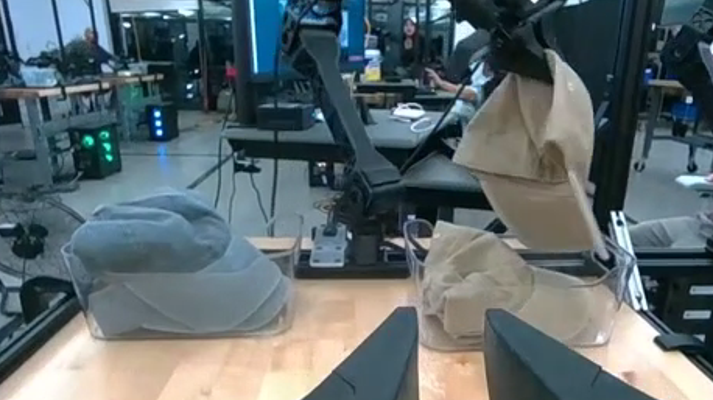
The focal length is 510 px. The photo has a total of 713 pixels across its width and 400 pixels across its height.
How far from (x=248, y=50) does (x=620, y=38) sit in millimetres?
732

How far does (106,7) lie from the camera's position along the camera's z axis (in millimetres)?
5499

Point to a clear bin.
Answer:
[519,301]

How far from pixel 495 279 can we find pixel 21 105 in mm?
4637

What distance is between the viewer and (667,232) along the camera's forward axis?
1.421 m

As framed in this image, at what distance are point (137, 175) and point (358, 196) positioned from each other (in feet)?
14.918

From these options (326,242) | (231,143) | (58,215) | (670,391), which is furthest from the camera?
(58,215)

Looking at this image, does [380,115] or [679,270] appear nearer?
[679,270]

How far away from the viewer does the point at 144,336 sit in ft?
1.921

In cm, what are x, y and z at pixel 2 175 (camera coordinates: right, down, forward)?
(-271.8, -18.2, 410.8)

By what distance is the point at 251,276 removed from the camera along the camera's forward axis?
61.0cm

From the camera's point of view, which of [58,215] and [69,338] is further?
[58,215]

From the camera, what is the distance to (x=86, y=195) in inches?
164.22

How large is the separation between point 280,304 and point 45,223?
2229 mm

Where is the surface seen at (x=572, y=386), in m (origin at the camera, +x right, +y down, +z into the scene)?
(0.029, 0.025, 0.065)

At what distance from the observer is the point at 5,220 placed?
7.809 ft

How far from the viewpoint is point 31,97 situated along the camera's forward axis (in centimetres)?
413.3

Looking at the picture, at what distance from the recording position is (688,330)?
75.7 cm
